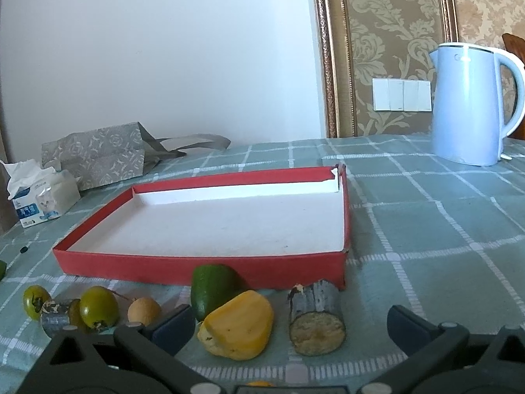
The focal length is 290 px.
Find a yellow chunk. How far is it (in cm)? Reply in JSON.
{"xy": [237, 331], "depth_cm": 16.5}
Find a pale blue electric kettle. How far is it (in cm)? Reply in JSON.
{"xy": [470, 129], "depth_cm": 43.3}
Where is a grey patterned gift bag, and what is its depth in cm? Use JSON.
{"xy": [105, 156], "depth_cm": 51.6}
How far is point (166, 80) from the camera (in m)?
0.70
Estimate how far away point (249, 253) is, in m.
0.27
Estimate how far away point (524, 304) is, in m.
0.17
